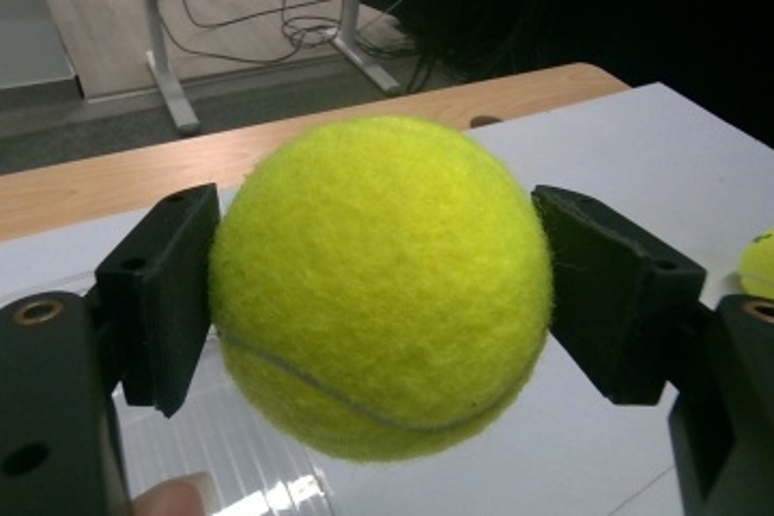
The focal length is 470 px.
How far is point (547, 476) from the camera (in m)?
0.24
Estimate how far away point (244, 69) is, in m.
1.83
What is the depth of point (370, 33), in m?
2.19
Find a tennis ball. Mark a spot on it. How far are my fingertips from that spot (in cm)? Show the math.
Where the fingertips would meet: pixel (364, 237), depth ≈ 10.8 cm
Tennis ball: pixel (379, 287), depth ≈ 6.0 cm
Ahead = object depth − fingertip depth = 6.0 − 10.8 = -4.8 cm
Right of the fingertips ≈ 0.0 cm
Down from the fingertips ≈ 0.8 cm
Straight-line distance = √(ahead² + right² + down²) = √((-4.8)² + 0.0² + 0.8²) = 4.9 cm
